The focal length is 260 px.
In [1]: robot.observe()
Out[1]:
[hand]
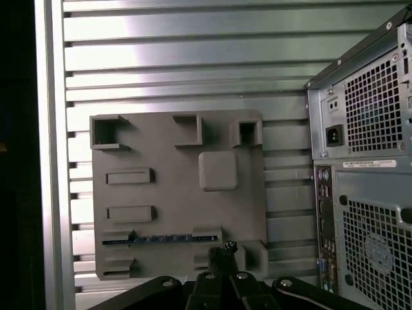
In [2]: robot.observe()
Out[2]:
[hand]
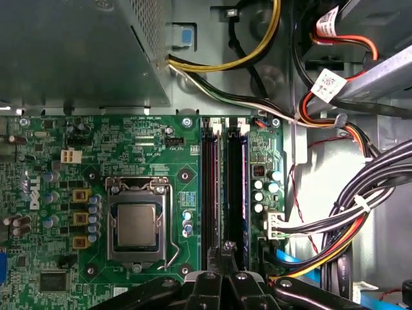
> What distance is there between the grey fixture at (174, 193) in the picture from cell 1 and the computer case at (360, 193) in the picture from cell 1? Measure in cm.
20.4 centimeters
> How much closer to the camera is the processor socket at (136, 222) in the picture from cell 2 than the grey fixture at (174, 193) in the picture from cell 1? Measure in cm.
12.5 centimeters
